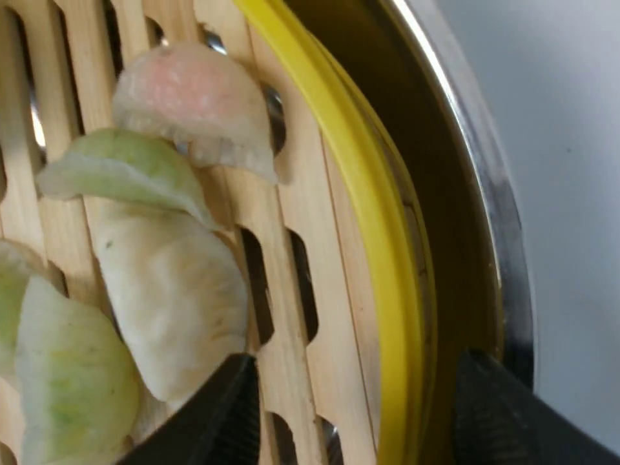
Looking at the spot at [145, 284] and the spot at [565, 149], the camera sits closer to the spot at [145, 284].
Looking at the spot at [223, 389] and the spot at [598, 331], the camera sits closer to the spot at [223, 389].
Looking at the spot at [189, 427] and the spot at [517, 35], the camera sits closer to the spot at [189, 427].
